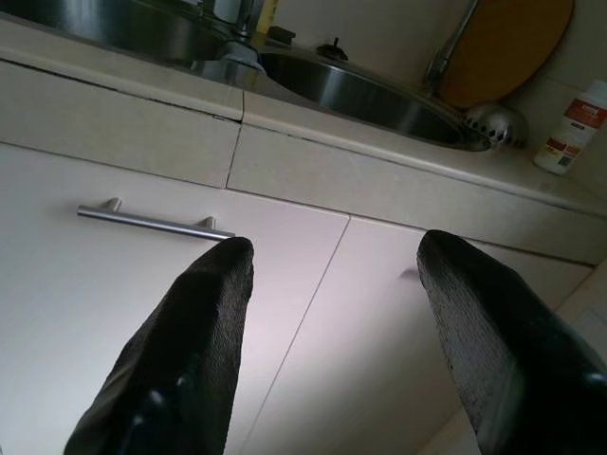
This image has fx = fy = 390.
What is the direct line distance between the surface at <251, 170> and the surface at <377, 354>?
Roughly 38.7 centimeters

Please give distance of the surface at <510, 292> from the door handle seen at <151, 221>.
Roughly 37.3 centimeters

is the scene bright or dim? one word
Dim

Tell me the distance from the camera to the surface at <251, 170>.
Roughly 39.6 centimeters

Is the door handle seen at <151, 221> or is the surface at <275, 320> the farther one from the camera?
The surface at <275, 320>

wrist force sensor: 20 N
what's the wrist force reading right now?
20 N

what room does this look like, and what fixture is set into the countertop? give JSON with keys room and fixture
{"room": "kitchen", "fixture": "sink"}

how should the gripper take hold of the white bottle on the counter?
gently, around its body, keeping it upright

